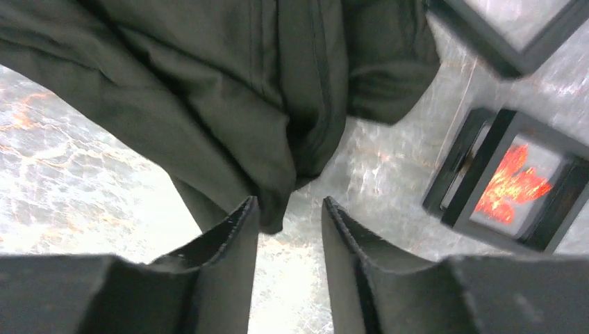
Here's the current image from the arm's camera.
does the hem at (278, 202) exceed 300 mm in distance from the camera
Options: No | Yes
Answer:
No
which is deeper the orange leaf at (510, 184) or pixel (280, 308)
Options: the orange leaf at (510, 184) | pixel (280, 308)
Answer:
pixel (280, 308)
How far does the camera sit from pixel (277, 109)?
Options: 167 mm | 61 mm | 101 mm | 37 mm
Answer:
167 mm
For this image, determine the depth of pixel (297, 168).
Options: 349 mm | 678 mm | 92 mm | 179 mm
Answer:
179 mm
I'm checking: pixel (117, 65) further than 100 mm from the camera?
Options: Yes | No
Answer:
Yes
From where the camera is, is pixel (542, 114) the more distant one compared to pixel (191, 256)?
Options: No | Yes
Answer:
Yes
